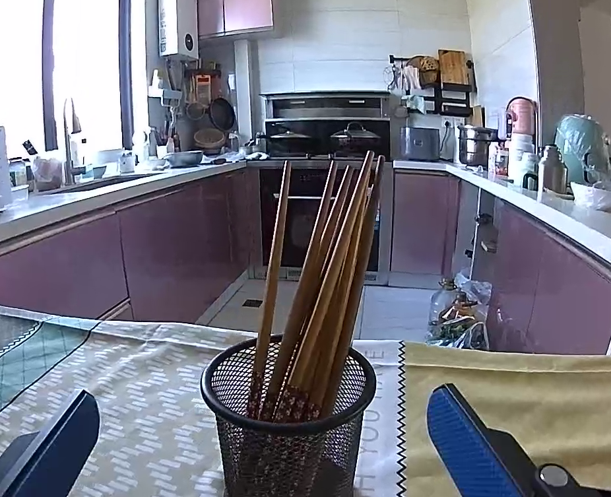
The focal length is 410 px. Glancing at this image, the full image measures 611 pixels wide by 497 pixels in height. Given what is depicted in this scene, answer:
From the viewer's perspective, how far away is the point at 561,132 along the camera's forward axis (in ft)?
4.547

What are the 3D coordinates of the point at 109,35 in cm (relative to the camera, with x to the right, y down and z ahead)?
(-114.7, -133.6, 202.9)

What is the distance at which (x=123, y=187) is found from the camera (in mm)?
1236

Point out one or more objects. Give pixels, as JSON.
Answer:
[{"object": "window", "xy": [34, 41]}, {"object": "black mesh cup", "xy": [288, 444]}]

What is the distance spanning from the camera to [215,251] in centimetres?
212.1

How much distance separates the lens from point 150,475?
0.229m

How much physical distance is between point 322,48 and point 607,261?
2.604 m

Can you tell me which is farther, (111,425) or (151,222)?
(151,222)

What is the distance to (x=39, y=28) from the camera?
1.427 m

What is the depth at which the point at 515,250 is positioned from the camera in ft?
3.706

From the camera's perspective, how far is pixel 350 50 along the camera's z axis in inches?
105.17

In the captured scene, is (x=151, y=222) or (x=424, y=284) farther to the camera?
(x=424, y=284)

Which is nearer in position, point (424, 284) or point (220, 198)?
point (220, 198)

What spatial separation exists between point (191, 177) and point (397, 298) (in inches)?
52.95

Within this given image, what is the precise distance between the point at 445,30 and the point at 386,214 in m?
1.491

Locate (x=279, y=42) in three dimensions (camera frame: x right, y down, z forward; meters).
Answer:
(-0.157, -1.530, 2.731)

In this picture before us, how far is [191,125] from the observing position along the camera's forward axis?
2714 mm

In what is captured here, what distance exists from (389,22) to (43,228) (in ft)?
8.715
